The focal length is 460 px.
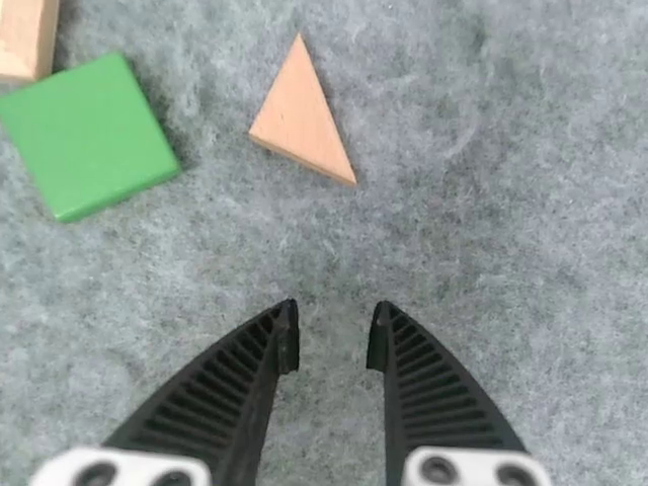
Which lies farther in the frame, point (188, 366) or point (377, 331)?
point (377, 331)

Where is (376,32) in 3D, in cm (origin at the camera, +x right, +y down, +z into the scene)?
(1.3, -6.8, 14.7)

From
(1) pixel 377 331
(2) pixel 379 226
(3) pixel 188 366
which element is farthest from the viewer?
(2) pixel 379 226

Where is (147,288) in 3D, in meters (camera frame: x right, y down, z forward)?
(-0.055, 0.013, 0.134)

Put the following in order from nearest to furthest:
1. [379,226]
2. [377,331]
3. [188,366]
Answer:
[188,366] < [377,331] < [379,226]

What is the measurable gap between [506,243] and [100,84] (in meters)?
0.13

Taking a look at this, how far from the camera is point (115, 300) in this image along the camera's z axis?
0.13 meters

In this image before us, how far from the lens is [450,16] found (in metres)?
0.15

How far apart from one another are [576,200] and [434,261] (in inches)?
2.25

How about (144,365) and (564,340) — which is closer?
(144,365)

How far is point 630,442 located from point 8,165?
22.4 centimetres

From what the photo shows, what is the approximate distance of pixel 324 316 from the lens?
5.61 inches

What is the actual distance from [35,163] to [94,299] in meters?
0.04

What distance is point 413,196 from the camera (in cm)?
15.0

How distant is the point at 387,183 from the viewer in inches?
5.81

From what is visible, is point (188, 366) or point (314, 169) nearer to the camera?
point (188, 366)

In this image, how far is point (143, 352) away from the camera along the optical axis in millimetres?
134

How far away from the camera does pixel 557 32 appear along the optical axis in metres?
0.16

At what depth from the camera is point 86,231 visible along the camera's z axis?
13.2cm

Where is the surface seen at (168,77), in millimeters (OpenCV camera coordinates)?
(-49, -49, 135)

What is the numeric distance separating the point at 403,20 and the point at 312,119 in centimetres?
4.8

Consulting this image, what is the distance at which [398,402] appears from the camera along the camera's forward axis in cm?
9.6

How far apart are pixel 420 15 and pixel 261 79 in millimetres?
57
